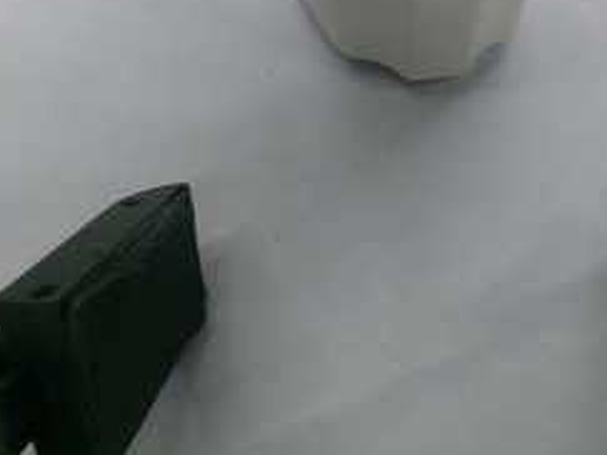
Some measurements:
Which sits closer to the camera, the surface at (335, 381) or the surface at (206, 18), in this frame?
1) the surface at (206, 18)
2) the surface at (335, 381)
2

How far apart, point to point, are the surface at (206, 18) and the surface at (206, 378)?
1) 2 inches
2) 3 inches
2

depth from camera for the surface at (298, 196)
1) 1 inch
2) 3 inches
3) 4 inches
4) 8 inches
3

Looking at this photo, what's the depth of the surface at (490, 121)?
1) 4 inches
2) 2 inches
1

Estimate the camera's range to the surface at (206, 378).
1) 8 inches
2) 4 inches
2

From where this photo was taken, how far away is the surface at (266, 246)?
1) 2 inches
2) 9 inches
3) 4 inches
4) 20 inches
3

